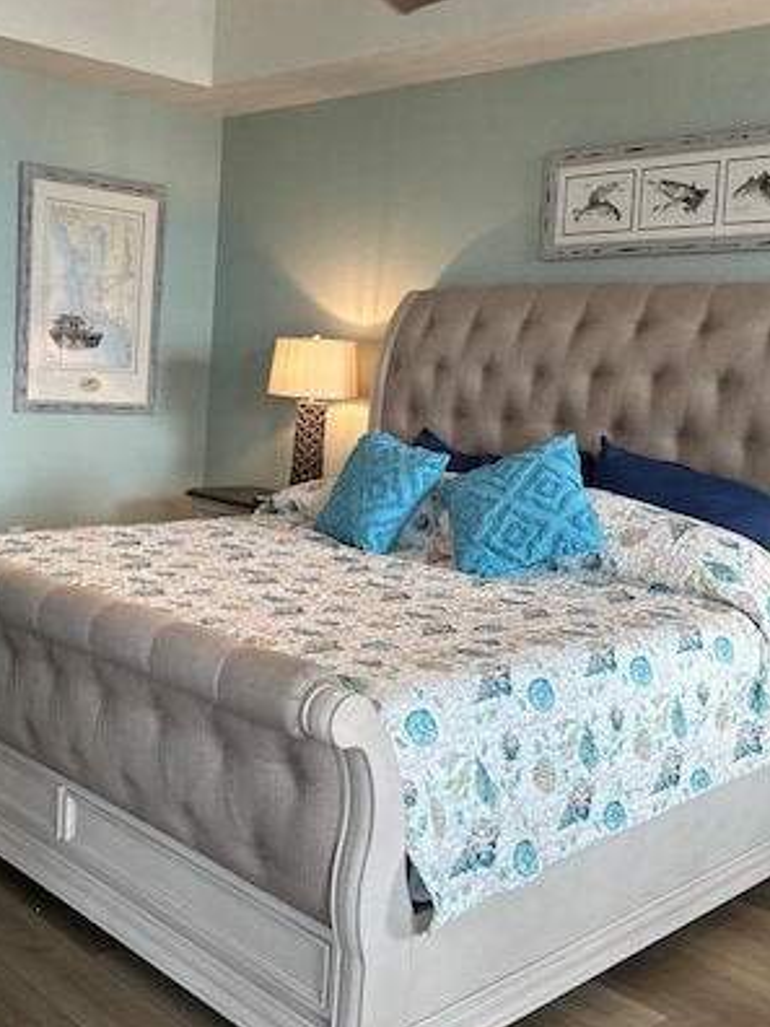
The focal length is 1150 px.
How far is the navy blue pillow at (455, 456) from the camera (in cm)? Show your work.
Endpoints: (419, 431), (495, 462)
True size ≈ 29.3 cm
Size in the image = sqrt((495 - 419)^2 + (462 - 431)^2) = 82 px
Distance from the camera = focal length * true size / size in the image = 1150 * 29.3 / 82 = 410.9 cm
